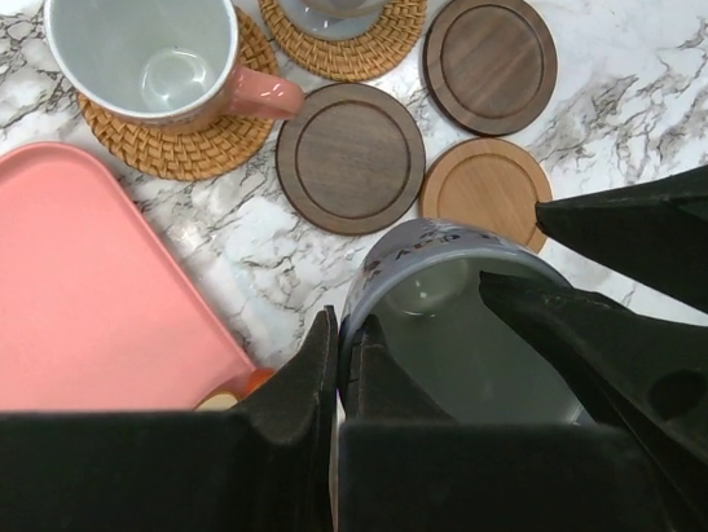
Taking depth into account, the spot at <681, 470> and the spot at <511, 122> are 259 millimetres apart.
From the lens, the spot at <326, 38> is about 288 millimetres away.
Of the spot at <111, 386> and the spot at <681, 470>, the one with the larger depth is the spot at <111, 386>.
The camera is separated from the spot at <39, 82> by 273 millimetres.
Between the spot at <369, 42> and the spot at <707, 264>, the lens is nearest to the spot at <707, 264>.
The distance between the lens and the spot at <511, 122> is 315 millimetres.
